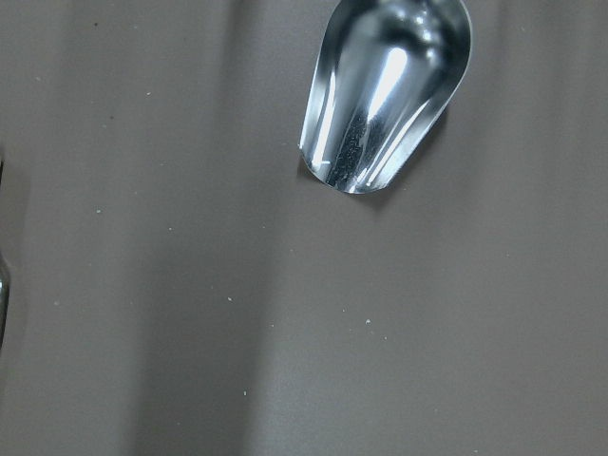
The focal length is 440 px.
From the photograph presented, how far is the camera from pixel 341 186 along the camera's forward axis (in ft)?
1.022

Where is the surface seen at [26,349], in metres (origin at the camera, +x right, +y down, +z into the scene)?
(-0.208, 0.091, 0.326)

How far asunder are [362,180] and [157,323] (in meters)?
0.183

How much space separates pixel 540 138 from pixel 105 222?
32.7cm

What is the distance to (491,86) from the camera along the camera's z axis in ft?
1.064

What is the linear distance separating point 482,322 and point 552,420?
86mm

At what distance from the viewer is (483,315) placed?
1.047 feet

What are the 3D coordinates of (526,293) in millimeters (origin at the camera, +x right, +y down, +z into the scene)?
(161, 48, 319)

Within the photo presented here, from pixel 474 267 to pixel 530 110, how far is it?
0.123m

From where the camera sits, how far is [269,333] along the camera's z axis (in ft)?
1.058

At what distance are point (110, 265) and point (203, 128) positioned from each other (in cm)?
12.3

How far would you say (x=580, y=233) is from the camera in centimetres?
31.9

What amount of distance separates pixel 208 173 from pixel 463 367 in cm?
23.4

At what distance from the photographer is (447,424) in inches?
12.49

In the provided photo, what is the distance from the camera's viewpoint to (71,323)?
0.326 meters

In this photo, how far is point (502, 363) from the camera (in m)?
0.318

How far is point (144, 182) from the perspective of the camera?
32.8 centimetres

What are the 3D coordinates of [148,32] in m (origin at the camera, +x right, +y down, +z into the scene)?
(-0.118, -0.147, 0.332)
